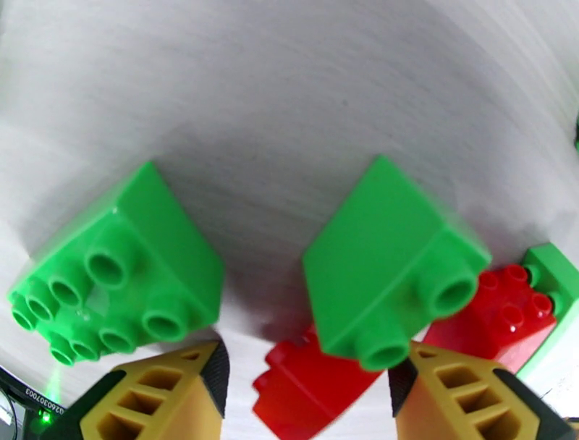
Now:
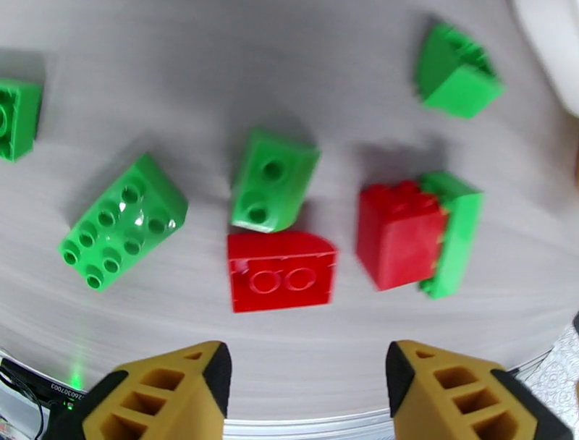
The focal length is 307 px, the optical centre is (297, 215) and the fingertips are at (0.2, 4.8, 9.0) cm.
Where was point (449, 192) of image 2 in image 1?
[563, 289]
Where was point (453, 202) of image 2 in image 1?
[567, 305]
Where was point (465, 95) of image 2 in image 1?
out of view
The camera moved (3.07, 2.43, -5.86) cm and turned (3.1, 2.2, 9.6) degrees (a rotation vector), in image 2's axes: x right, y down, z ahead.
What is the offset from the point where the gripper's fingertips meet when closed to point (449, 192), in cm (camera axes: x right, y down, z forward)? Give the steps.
Same point in image 1: (563, 289)
Lens distortion: too large to triangulate
Depth by eye: about 13.0 cm
Right of the camera: about 7.1 cm
Down from the camera: about -1.1 cm
From the fingertips = (right, down, depth) - fingertips = (7.1, -1.1, 13.0) - (0.2, 4.8, 9.0) = (6.9, -5.9, 4.0) cm
Would the fingertips close on that exact spot? no
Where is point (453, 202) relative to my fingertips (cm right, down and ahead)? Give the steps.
Same point in image 1: (567, 305)
Lens distortion: too large to triangulate
Depth by eye: about 12.6 cm
Right of the camera: about 7.1 cm
Down from the camera: about -0.6 cm
From the fingertips = (right, down, depth) - fingertips = (7.1, -0.6, 12.6) - (0.2, 4.8, 9.0) = (6.9, -5.4, 3.6) cm
Would the fingertips close on that exact spot? no
